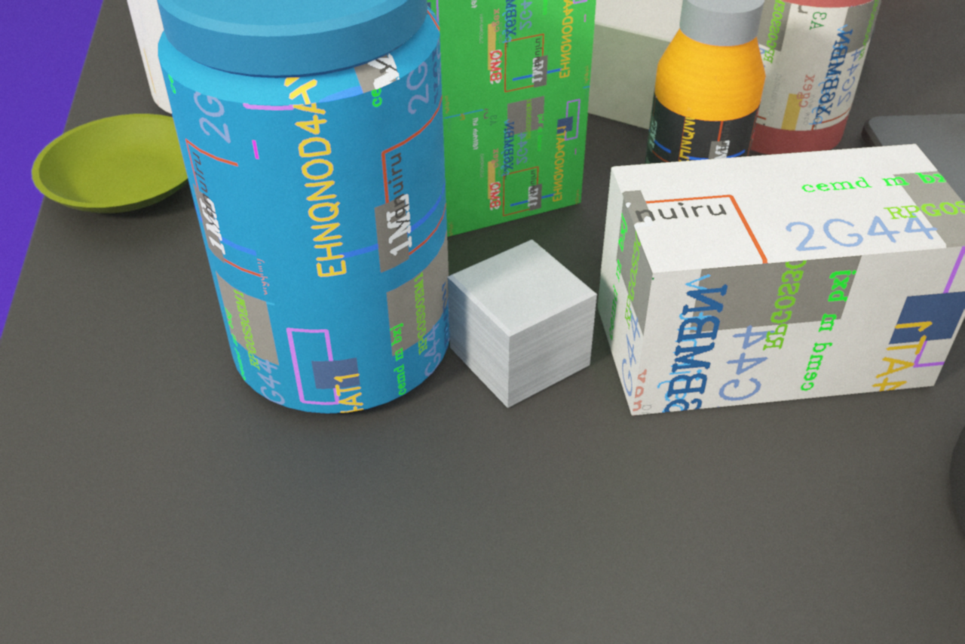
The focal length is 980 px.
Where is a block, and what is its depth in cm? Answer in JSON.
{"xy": [521, 321], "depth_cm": 33.0}
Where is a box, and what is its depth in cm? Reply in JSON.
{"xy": [780, 277], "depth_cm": 31.1}
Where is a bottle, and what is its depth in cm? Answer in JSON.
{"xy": [708, 84], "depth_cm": 37.3}
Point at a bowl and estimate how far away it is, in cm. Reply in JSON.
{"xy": [112, 164], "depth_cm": 46.0}
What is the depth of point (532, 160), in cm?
41.6
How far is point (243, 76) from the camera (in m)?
0.261
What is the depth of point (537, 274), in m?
0.348
